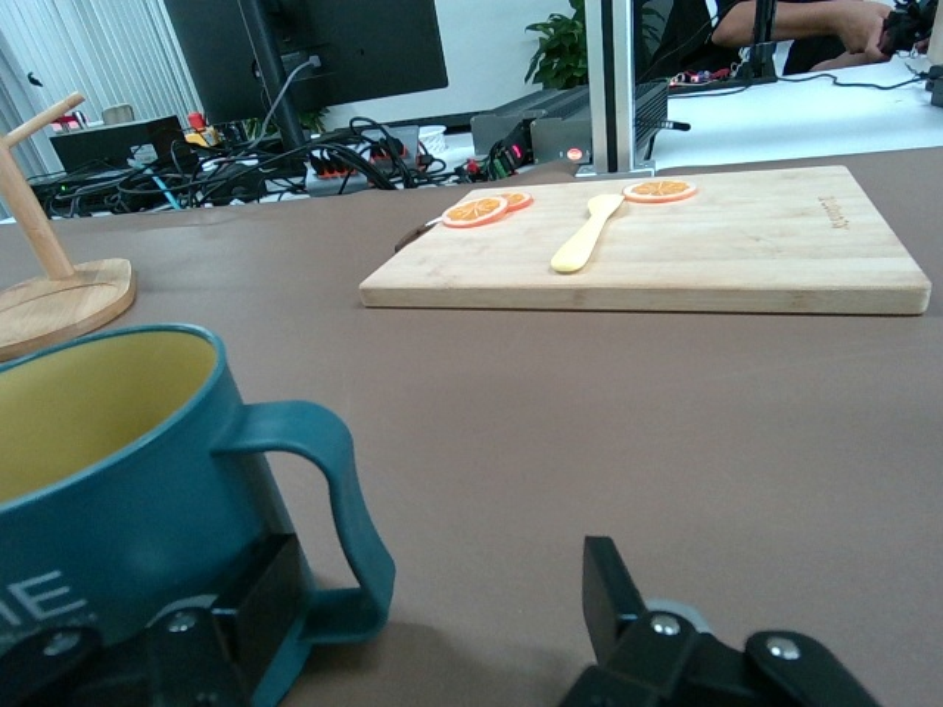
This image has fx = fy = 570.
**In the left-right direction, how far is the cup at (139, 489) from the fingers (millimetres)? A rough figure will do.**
left by 57 mm

